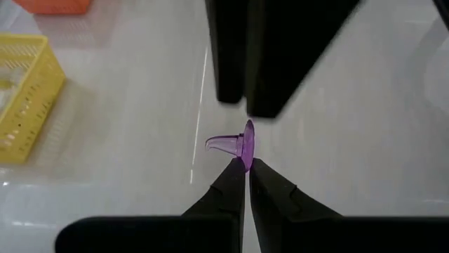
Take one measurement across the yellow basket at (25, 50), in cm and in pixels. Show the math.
True size ~ 12.7 cm
Opposite edges: (32, 35), (32, 145)
Size in pixels = 145 - 35 = 110 px
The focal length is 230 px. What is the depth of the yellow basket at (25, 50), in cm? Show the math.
Distance = focal length * true size / size in pixels = 230 * 12.7 / 110 = 26.6 cm
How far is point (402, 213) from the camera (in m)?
0.229
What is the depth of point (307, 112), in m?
0.279
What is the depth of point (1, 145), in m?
0.221
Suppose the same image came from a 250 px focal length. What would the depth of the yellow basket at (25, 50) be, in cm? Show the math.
Distance = focal length * true size / size in pixels = 250 * 12.7 / 110 = 28.9 cm
